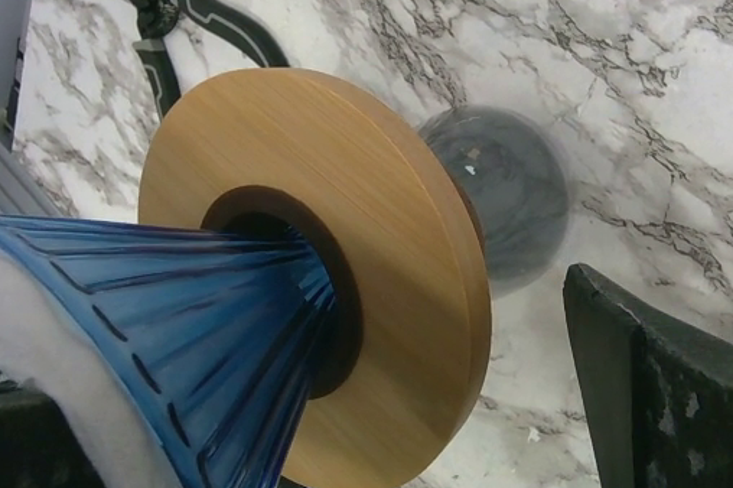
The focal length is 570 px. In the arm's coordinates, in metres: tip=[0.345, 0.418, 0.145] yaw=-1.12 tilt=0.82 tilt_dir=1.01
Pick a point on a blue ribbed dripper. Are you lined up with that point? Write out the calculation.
Blue ribbed dripper: at (209, 324)
Spot straight below the gripper: (420, 276)
Gap right in the picture ≈ -0.012 m
Gap up in the picture ≈ 0.006 m, after correcting for the viewing angle (in raw pixels, the point is below the landing spot)
Picture right, in the arm's axes = (cos(yaw), sin(yaw)) = (cos(-1.12), sin(-1.12)) = (0.436, -0.900)
Picture up, in the arm's axes = (-sin(yaw), cos(yaw)) = (0.900, 0.436)
Move = gap right × picture right + gap up × picture up = -0.012 × (0.436, -0.900) + 0.006 × (0.900, 0.436) = (0.000, 0.013) m
Goal = tip + move = (0.345, 0.418) + (0.000, 0.013) = (0.345, 0.431) m
Length of the move = √(0.000² + 0.013²) = 0.013 m
Lined up (within 0.02 m)? 0.013 < 0.02, so yes
